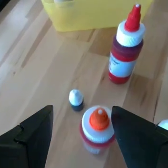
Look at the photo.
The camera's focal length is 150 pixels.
<question>How should I move — left/right, up/down — so the gripper aims at the taller red-capped bottle at (126,45)? No need to be exact.</question>
<answer>Right 2in, up 2in.</answer>
<question>How far in front of the tool tip does the taller red-capped bottle at (126,45) sit along the gripper's axis, ignoring sideways offset? No need to be exact.</question>
<answer>Around 3in.</answer>
<question>Range to the orange-capped bottle at (98,125)? No need to be exact.</question>
<answer>Around 5in.</answer>
<question>Where does the orange-capped bottle at (98,125) sit, left or right, with respect to the gripper?</question>
<answer>Right.</answer>
